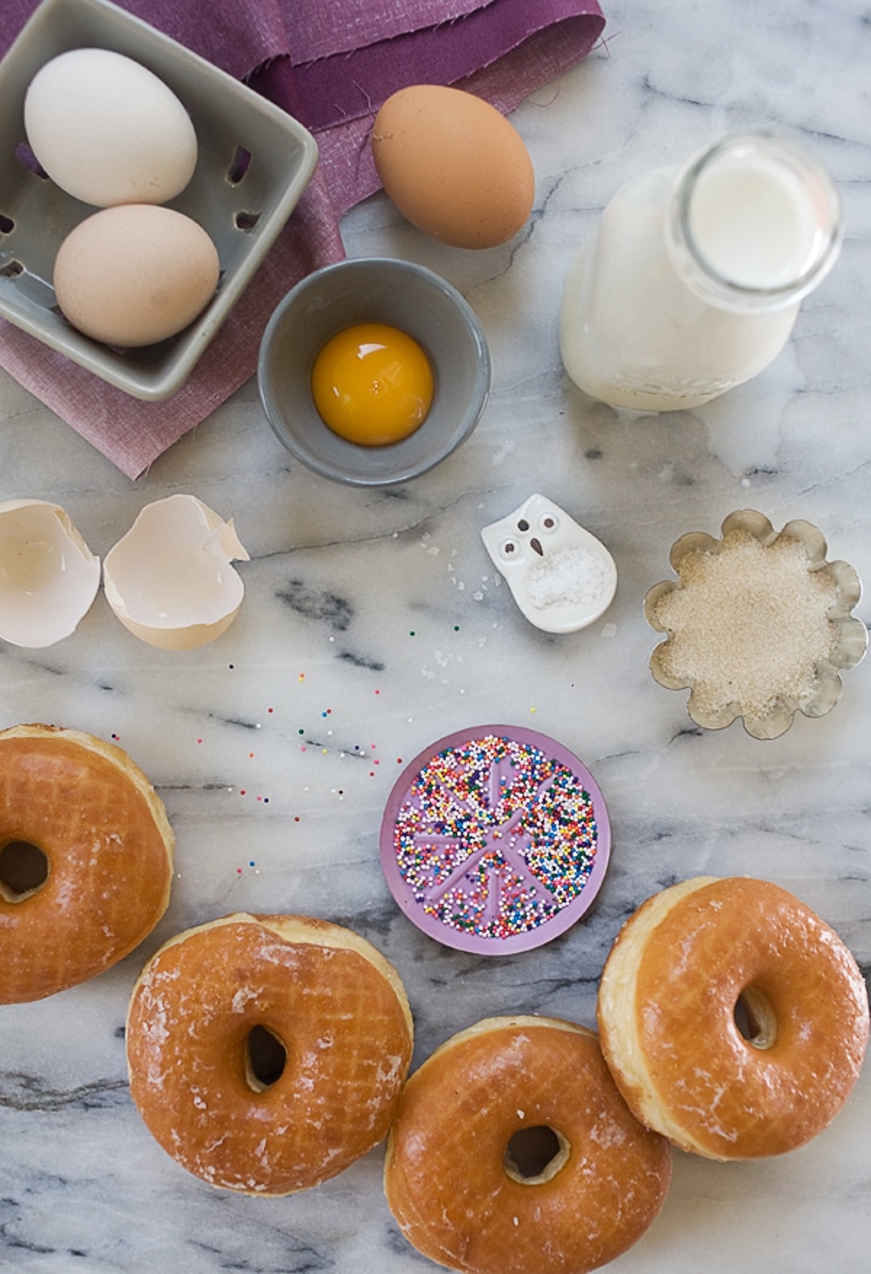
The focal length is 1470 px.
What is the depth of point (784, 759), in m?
0.509
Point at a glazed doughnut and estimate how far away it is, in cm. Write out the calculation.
Position in the image: (234, 1067)
Endpoints: (132, 1096), (405, 1003)
Size in pixels = √((405 - 132)² + (1096 - 1003)²) = 288 px
True size ≈ 9.0 cm
Distance from the camera = focal length × true size / size in pixels = 1470 × 9.0 / 288 = 45.9 cm
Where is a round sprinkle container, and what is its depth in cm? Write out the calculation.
Position in the image: (494, 839)
Endpoints: (407, 914), (581, 763)
Size in pixels = √((581 - 407)² + (914 - 763)²) = 230 px
True size ≈ 7.8 cm
Distance from the camera = focal length × true size / size in pixels = 1470 × 7.8 / 230 = 49.9 cm
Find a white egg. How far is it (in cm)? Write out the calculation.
Position in the image: (109, 129)
Endpoints: (34, 77), (187, 182)
Size in pixels = √((187 - 34)² + (182 - 77)²) = 186 px
True size ≈ 5.5 cm
Distance from the camera = focal length × true size / size in pixels = 1470 × 5.5 / 186 = 43.5 cm
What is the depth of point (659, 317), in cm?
42.2
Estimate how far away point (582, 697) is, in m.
0.509
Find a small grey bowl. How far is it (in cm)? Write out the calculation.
Position in the image: (402, 312)
Endpoints: (260, 391), (484, 341)
Size in pixels = √((484 - 260)² + (391 - 341)²) = 230 px
True size ≈ 7.3 cm
Distance from the camera = focal length × true size / size in pixels = 1470 × 7.3 / 230 = 46.7 cm
